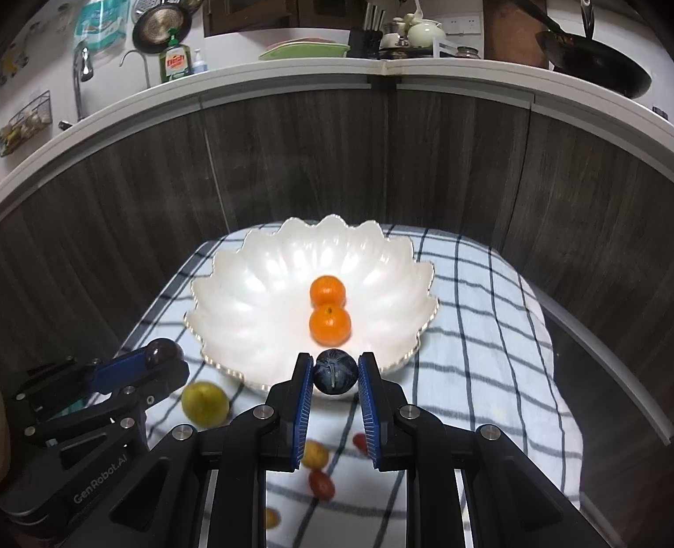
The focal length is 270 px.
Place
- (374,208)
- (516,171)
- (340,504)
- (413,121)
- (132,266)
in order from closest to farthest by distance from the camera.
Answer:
(340,504) < (516,171) < (132,266) < (413,121) < (374,208)

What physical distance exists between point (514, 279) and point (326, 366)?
0.384 metres

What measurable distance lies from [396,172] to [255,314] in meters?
0.535

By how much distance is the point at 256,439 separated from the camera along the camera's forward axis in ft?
0.206

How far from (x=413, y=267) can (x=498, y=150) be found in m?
0.303

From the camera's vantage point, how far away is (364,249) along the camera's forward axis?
385 millimetres

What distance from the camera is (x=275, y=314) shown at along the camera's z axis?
13.30 inches

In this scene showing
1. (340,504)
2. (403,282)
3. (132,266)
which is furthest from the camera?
(132,266)

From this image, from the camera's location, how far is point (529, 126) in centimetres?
31.8

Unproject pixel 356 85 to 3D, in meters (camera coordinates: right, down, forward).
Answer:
(0.046, -0.447, 0.531)

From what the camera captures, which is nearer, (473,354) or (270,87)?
(473,354)

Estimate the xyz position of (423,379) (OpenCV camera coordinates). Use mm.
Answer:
(92, 109, 260)

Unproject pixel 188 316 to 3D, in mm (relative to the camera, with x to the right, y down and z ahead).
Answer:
(-156, 43, 254)

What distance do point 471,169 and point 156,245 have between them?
2.222ft

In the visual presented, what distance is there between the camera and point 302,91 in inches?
19.15

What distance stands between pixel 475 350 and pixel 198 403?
299 millimetres

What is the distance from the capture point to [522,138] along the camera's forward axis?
0.338 m

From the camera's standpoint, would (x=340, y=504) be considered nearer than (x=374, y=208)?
Yes

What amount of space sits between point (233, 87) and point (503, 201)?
56.1 centimetres

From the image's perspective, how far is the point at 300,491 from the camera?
17.4cm

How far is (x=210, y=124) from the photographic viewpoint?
0.434 meters

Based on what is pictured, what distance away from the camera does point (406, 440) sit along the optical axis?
6.7cm

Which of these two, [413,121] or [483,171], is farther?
[413,121]
